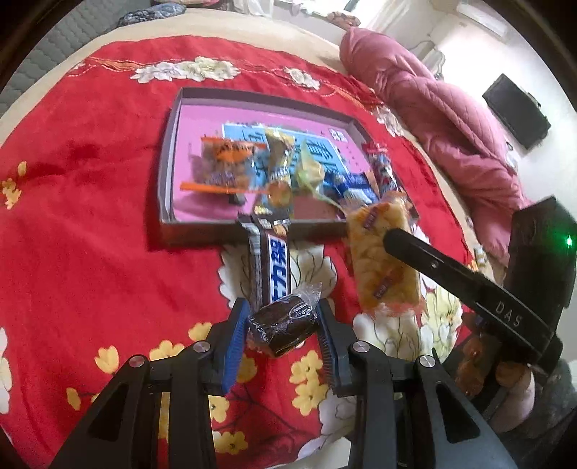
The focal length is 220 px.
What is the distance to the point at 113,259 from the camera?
0.129 meters

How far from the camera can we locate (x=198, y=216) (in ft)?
0.581

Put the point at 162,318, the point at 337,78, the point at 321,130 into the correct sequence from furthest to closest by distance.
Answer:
the point at 337,78 > the point at 321,130 > the point at 162,318

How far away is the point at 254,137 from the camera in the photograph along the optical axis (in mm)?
254

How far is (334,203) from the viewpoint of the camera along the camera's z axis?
0.237 metres

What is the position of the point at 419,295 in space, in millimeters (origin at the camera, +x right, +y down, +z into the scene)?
(92, 33, 129)

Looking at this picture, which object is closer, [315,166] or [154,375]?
[154,375]

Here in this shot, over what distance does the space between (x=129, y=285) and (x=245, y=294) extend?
8.9cm

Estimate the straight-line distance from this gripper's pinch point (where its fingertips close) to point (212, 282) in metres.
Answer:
0.061

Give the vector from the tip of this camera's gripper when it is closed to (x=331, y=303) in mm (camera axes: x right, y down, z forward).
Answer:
(42, 15, 60)

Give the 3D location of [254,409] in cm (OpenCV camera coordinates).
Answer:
(-2.0, 10.9, 12.0)

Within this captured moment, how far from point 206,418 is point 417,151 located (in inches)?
25.66

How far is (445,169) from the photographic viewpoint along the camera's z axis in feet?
1.791

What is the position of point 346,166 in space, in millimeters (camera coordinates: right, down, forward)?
(90, -117, 299)

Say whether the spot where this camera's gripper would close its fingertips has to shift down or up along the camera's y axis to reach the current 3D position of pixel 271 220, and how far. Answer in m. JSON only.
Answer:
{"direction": "up", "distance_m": 0.055}

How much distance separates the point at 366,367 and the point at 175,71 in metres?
0.469

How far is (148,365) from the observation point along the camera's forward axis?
0.209 feet

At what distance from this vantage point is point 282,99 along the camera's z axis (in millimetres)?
286

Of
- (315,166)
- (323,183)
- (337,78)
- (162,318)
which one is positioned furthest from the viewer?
(337,78)

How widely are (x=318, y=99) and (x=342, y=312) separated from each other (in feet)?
1.357

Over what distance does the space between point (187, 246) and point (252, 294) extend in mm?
63

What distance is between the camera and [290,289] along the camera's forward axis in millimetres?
165

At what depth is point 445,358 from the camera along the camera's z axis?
21.4 cm

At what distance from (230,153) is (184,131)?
108 millimetres

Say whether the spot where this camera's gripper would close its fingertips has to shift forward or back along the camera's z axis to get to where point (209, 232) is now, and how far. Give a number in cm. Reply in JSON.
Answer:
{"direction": "forward", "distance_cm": 2.6}

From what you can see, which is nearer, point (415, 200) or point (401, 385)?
point (401, 385)

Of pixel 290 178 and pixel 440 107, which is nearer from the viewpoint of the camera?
pixel 290 178
